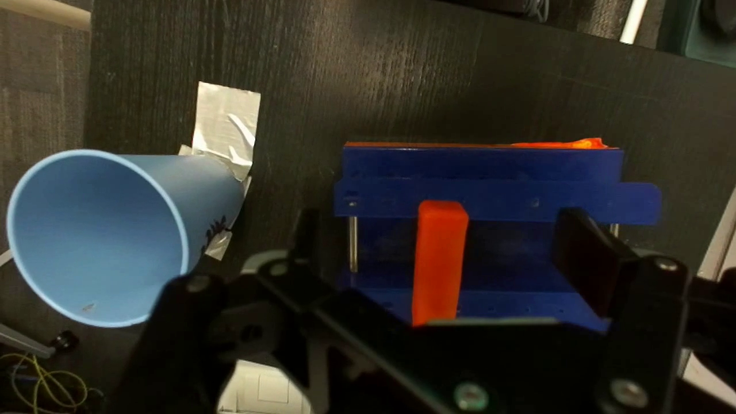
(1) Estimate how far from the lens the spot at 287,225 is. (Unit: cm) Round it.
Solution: The depth is 37 centimetres.
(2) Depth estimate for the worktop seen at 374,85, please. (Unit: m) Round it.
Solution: Maybe 0.35 metres.
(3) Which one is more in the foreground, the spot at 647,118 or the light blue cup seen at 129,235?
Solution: The light blue cup seen at 129,235 is nearer.
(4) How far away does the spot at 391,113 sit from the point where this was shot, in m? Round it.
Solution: Roughly 0.35 metres.
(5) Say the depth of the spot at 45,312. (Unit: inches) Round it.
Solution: It's roughly 55 inches from the lens.
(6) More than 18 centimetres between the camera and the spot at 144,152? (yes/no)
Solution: Yes
